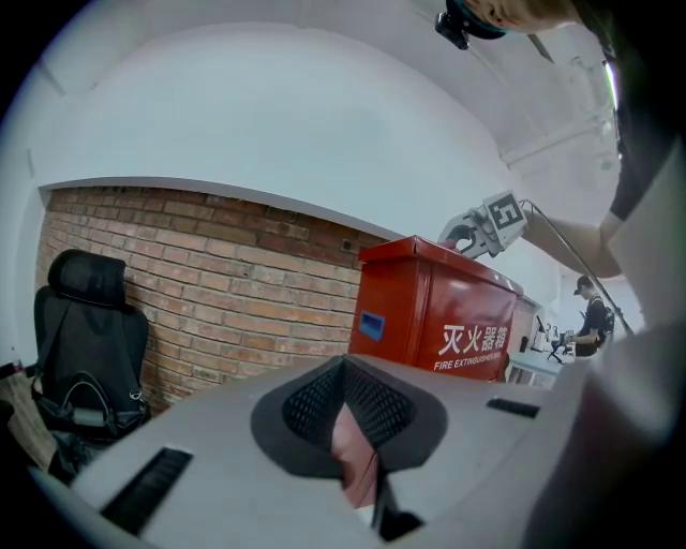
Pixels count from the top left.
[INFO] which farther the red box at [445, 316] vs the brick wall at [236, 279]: The brick wall.
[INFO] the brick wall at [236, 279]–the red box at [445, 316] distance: 59.5 centimetres.
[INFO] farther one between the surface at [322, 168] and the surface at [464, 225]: The surface at [322, 168].
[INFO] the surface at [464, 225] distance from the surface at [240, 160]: 62.6 centimetres.
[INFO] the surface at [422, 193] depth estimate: 60.8 centimetres.
